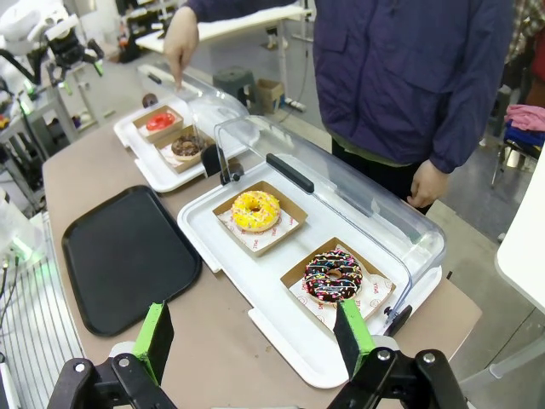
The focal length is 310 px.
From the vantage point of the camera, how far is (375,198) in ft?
1.533

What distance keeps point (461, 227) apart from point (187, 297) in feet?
4.752

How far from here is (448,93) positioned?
427 millimetres

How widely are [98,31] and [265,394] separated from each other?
4151 mm

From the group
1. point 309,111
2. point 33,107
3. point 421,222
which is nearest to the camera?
point 421,222

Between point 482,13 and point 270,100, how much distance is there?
6.737ft

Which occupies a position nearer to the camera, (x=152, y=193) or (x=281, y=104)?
(x=152, y=193)

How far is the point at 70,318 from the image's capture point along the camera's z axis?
0.512 metres

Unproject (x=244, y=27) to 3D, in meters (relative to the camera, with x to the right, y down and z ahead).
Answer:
(-0.140, -1.126, 1.645)

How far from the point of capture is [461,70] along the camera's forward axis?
0.391 metres

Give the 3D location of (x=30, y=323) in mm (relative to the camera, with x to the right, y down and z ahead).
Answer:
(-529, 243, 515)

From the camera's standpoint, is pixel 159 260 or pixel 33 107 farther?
pixel 33 107

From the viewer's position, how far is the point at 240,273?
53.4cm

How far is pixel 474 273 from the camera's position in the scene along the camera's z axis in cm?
123.2

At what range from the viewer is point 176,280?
0.536 m

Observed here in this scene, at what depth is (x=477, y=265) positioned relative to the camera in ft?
4.108

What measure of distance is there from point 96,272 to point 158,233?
158mm

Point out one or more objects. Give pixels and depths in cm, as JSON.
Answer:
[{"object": "chocolate donut", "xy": [185, 147], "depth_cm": 76.3}, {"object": "sprinkled donut", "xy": [332, 274], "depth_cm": 47.8}, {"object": "yellow donut", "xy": [256, 210], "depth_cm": 58.2}]
